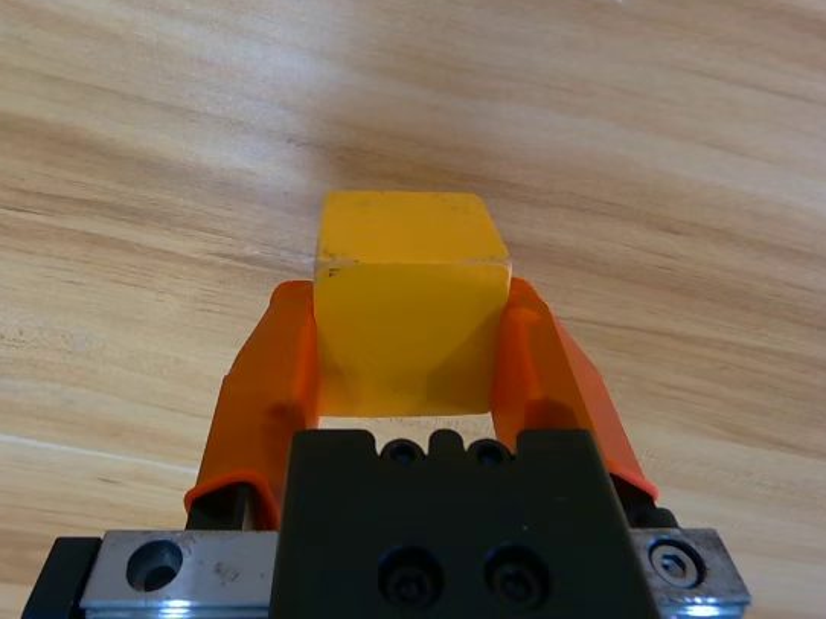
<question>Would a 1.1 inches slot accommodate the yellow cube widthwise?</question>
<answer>No.</answer>
